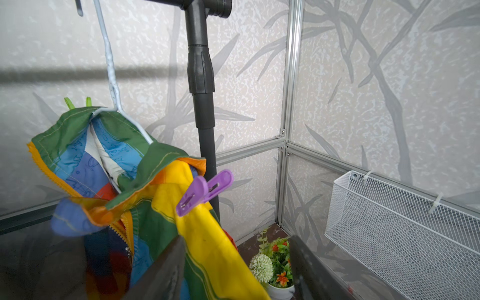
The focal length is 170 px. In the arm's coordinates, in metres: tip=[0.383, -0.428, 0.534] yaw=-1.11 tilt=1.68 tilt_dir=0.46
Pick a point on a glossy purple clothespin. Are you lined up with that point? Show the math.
Glossy purple clothespin: pixel (224, 178)
Spot straight below the gripper: (239, 262)
Gap right in the picture ≈ -0.009 m
Gap up in the picture ≈ 0.024 m
Picture right, in the arm's axes = (cos(yaw), sin(yaw)) = (cos(-1.11), sin(-1.11)) = (0.445, -0.896)
Picture up, in the arm's axes = (-sin(yaw), cos(yaw)) = (0.896, 0.445)
Move = gap right × picture right + gap up × picture up = -0.009 × (0.445, -0.896) + 0.024 × (0.896, 0.445) = (0.017, 0.019) m
Target = tip + move = (0.383, -0.428) + (0.017, 0.019) = (0.400, -0.409) m
Length of the move = √(0.017² + 0.019²) = 0.025 m
Lined up (within 0.02 m)? 0.025 ≥ 0.02, so no
